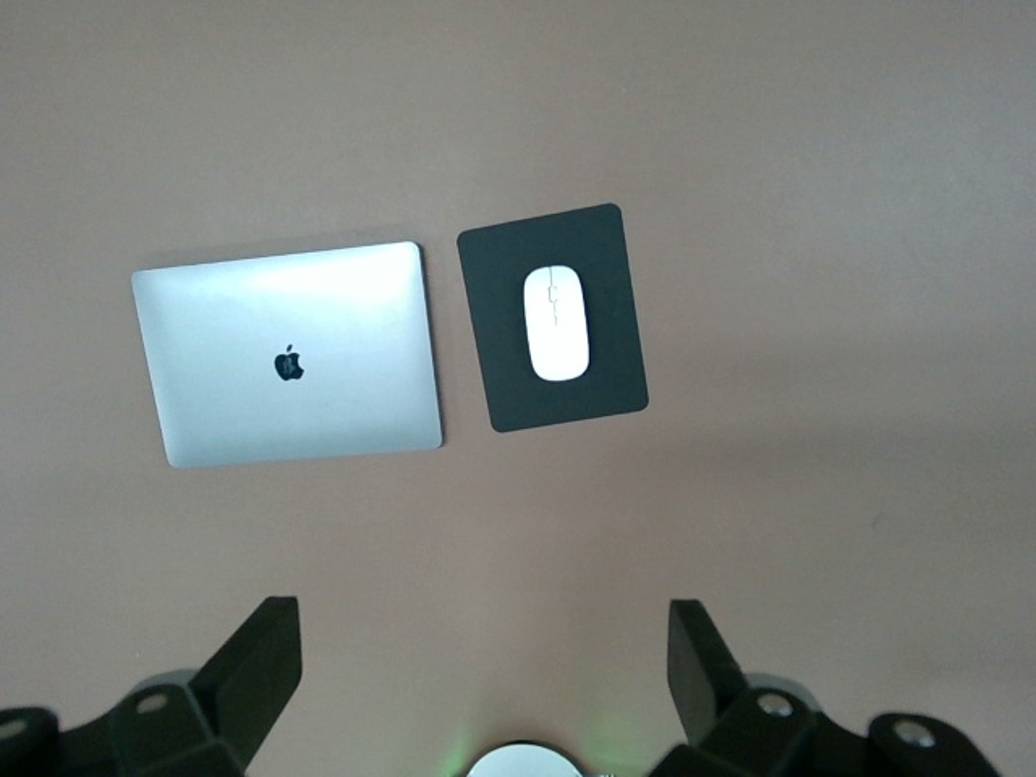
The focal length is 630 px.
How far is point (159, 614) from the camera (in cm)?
71.6
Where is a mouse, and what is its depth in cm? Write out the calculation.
Location: (556, 308)
Opposite edges: (549, 265), (562, 381)
Size in pixels = √((562 - 549)² + (381 - 265)²) = 117 px
Real size ≈ 11.5 cm
Depth = focal length · real size / size in pixels = 630 · 11.5 / 117 = 61.9 cm
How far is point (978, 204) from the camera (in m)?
0.595
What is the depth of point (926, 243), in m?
0.603
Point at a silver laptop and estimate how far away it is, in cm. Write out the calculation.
Location: (297, 355)
Opposite edges: (150, 374), (429, 344)
Size in pixels = √((429 - 150)² + (374 - 344)²) = 281 px
Real size ≈ 30.3 cm
Depth = focal length · real size / size in pixels = 630 · 30.3 / 281 = 67.9 cm
